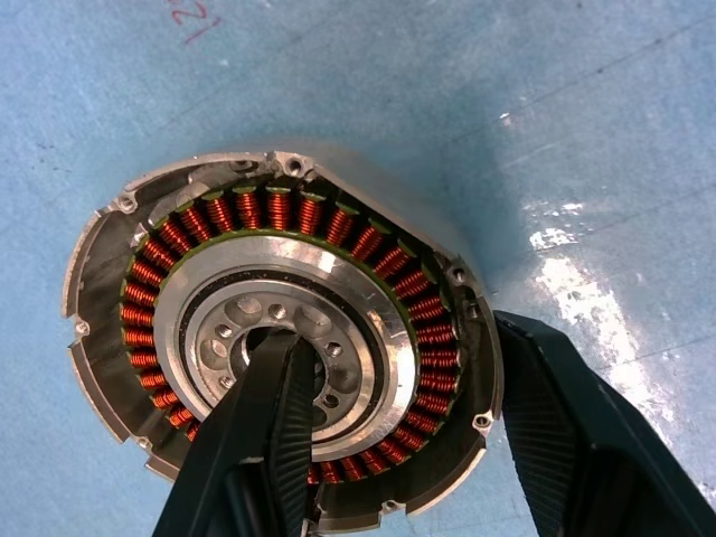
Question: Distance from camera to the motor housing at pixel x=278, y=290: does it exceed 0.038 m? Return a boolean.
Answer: True

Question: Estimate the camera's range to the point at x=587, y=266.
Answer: Around 0.111 m

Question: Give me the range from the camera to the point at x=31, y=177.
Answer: Around 0.130 m

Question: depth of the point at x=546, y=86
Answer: Around 0.096 m

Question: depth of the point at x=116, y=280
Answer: Around 0.109 m

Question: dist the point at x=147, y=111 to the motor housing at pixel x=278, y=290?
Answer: Around 0.063 m

